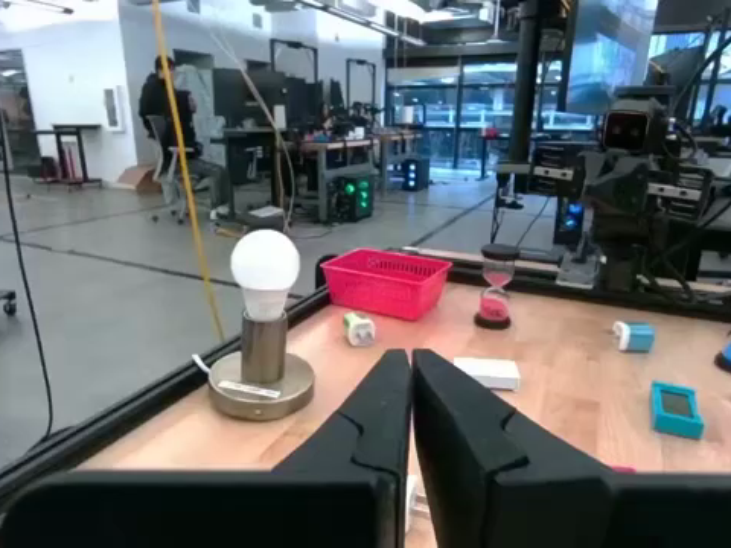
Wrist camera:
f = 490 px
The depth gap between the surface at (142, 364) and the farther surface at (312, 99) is two hundred thirty-three centimetres.
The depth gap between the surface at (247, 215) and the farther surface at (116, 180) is one hundred sixty-nine centimetres.
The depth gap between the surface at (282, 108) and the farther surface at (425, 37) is seventy-four centimetres.
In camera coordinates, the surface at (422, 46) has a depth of four hundred ninety-one centimetres.
